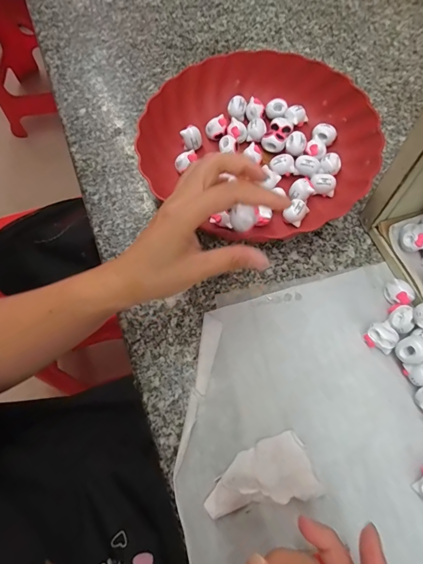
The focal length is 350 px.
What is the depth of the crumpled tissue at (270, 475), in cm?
26.7
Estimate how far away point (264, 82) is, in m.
0.352
